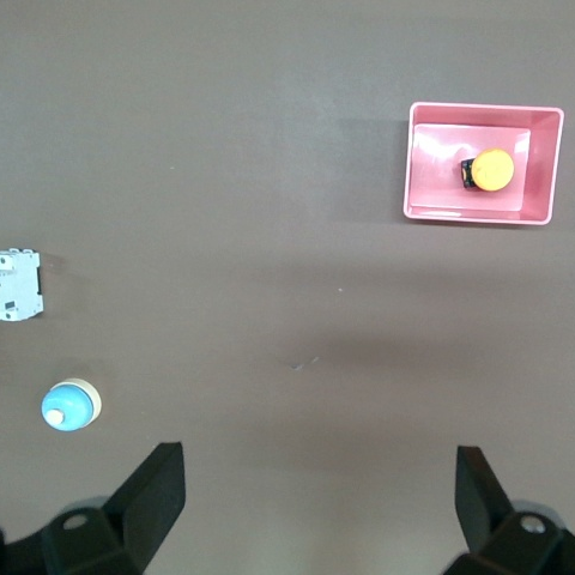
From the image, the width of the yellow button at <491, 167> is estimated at 39 millimeters.
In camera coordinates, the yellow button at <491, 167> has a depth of 435 millimeters.
